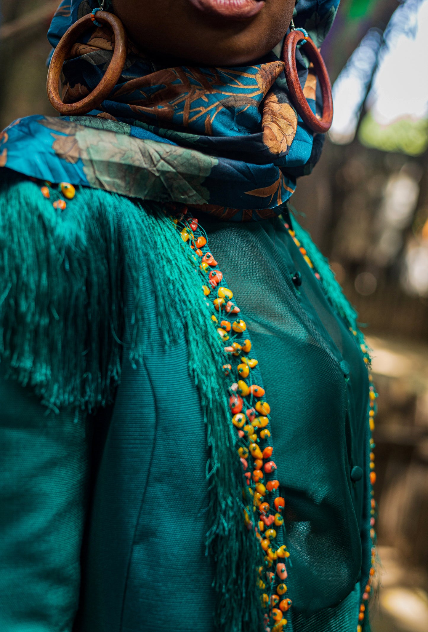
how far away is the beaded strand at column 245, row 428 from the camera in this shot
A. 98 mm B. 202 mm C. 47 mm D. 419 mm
D.
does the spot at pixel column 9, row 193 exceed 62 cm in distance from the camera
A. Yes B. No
B.
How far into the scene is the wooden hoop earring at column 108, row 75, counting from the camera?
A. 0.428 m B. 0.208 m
A.
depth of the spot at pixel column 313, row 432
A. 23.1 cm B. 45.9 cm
B.
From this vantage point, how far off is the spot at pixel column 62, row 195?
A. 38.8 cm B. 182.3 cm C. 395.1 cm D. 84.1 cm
A.
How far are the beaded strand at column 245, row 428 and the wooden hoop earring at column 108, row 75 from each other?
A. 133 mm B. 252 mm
B.
